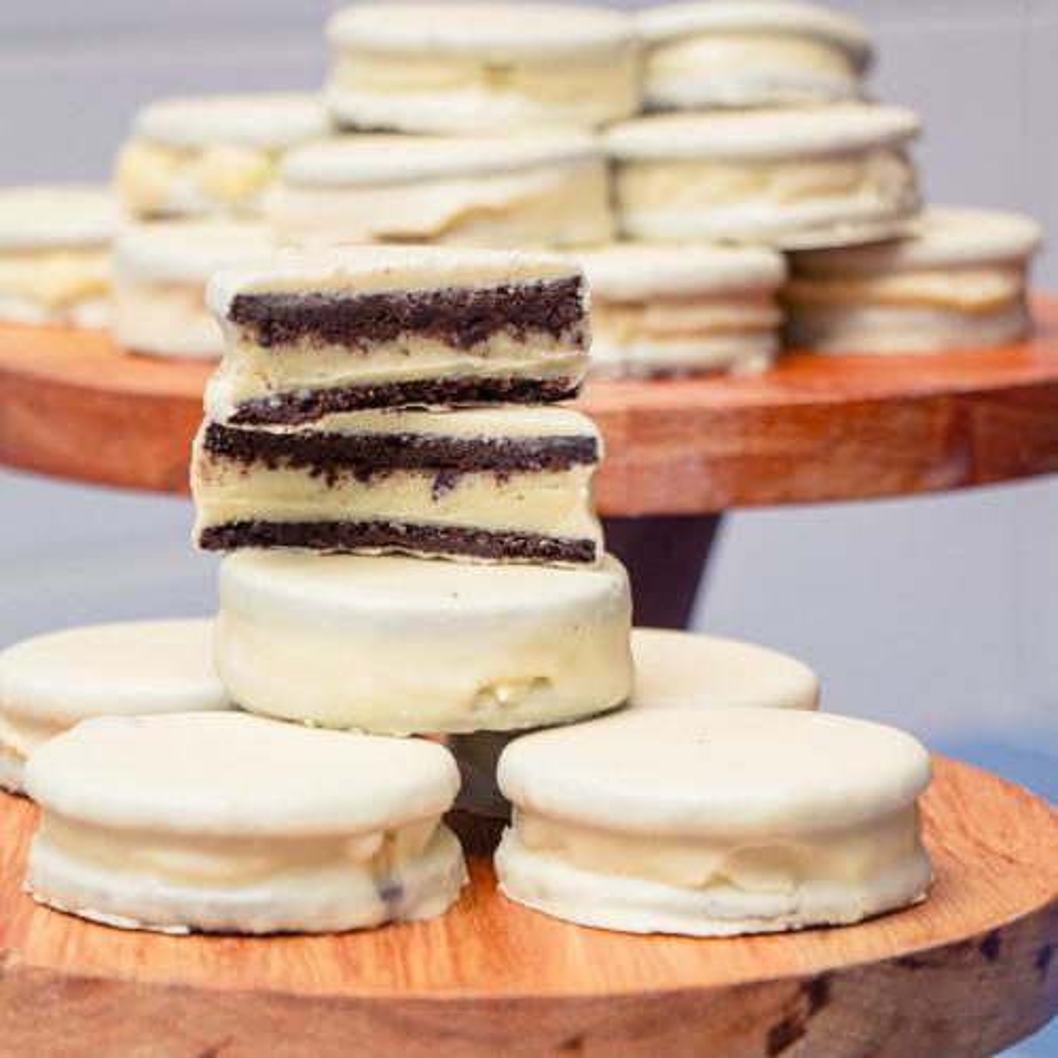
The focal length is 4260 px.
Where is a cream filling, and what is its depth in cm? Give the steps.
Pixel: (396, 498)
Opposite edges: (193, 489), (591, 506)
Span in the image = sqrt((591 - 193)^2 + (506 - 489)^2) = 398 px
Actual span: about 6.6 cm
Depth = focal length * actual span / span in the image = 4260 * 6.6 / 398 = 70.6 cm
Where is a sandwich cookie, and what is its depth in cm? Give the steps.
Pixel: (242, 824)
Opposite edges: (43, 819), (453, 836)
Span in the image = sqrt((453 - 43)^2 + (836 - 819)^2) = 410 px
Actual span: about 6.3 cm
Depth = focal length * actual span / span in the image = 4260 * 6.3 / 410 = 65.5 cm
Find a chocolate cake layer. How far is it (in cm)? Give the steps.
Pixel: (398, 453)
Opposite edges: (204, 445), (597, 458)
Span in the image = sqrt((597 - 204)^2 + (458 - 445)^2) = 393 px
Actual span: about 6.6 cm
Depth = focal length * actual span / span in the image = 4260 * 6.6 / 393 = 71.5 cm
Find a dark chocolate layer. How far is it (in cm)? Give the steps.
Pixel: (398, 540)
Opposite edges: (204, 532), (593, 549)
Span in the image = sqrt((593 - 204)^2 + (549 - 532)^2) = 389 px
Actual span: about 6.5 cm
Depth = focal length * actual span / span in the image = 4260 * 6.5 / 389 = 71.2 cm
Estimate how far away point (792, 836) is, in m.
0.65
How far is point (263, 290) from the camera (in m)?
0.70
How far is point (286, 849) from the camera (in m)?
0.65
